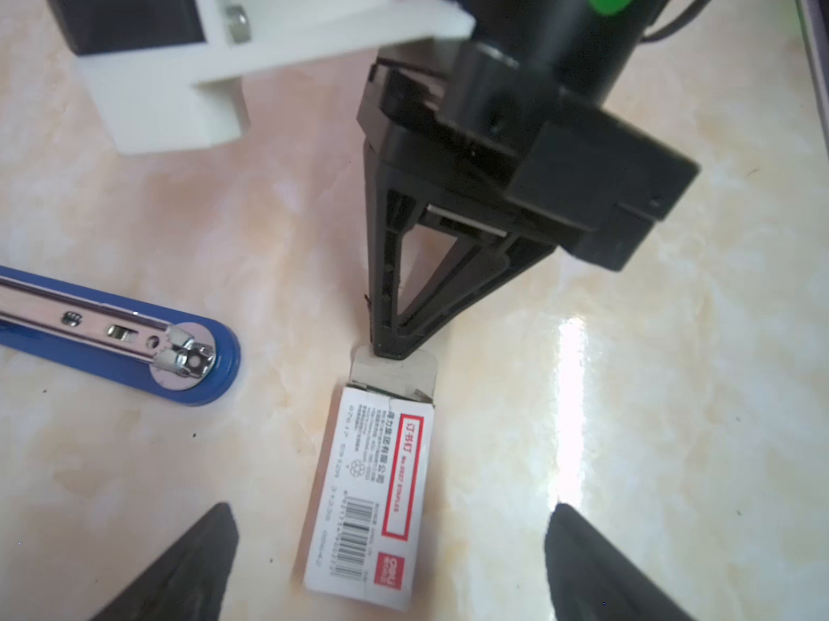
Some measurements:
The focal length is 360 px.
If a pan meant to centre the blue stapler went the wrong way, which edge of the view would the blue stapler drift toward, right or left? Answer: left
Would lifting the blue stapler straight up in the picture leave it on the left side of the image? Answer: yes
